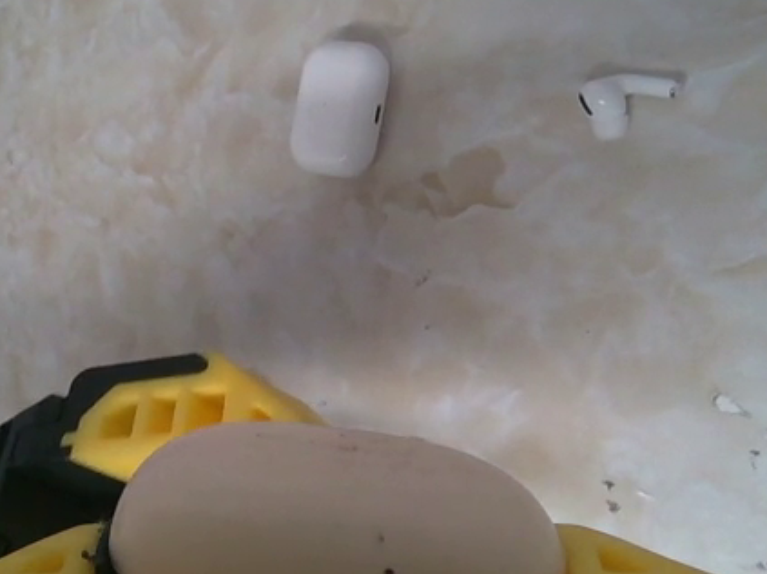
I need to know which is nearer the camera, the white charging case or the white earbud at (606, 93). Answer in a sentence.
Of the white charging case and the white earbud at (606, 93), the one in front from the camera's view is the white earbud.
The white charging case: how long? Roughly is fine. Answer in a sentence.
Judging from the image, the white charging case is about 6 centimeters long.
Measure the white charging case at (339, 109) to the white earbud at (606, 93), straight line. Roughly is fine. Answer in a sentence.
Going straight from the white charging case at (339, 109) to the white earbud at (606, 93) covers 12 centimeters.
